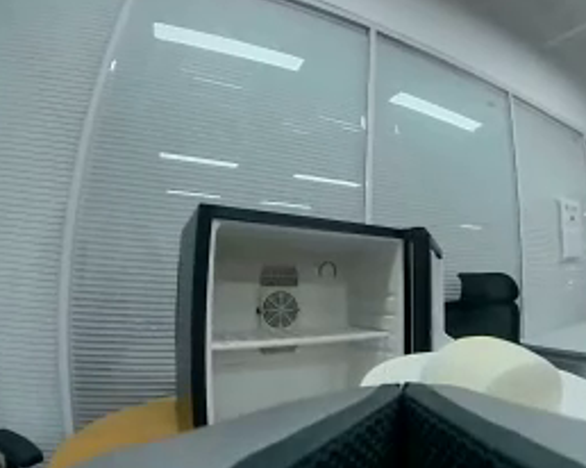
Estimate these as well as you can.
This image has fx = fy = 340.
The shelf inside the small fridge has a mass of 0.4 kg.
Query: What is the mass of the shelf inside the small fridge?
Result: The shelf's mass is 0.4 kg.
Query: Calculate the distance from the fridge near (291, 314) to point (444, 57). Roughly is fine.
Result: 169 cm.
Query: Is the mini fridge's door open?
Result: Yes, the mini fridge's door is open.
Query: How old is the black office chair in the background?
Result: I can't tell the chair's age from the photo.
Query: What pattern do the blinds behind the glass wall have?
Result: Thin horizontal stripes
